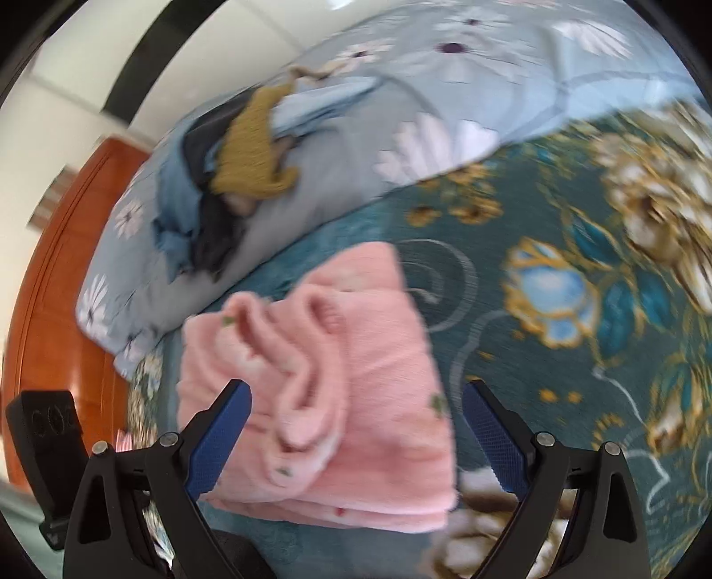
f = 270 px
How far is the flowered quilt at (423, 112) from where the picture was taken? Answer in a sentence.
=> From the lens, the flowered quilt at (423, 112) is about 8.4 inches away.
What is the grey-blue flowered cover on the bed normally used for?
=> It is normally used to keep someone warm while they sleep.
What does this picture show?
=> A black two-fingered gripper is held over a fluffy pink cloth item on a bed with floral bedding.
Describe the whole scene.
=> A soft pink cloth item lies on a dark teal floral sheet, with a gripper's two fingers in front of it. Behind it is a grey-blue cover with white flowers, and a small heap of blue, black and mustard cloth rests on top. A reddish-brown wooden headboard or bed end is visible on the left.
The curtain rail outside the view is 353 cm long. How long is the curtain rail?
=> The curtain rail is 353 cm long.
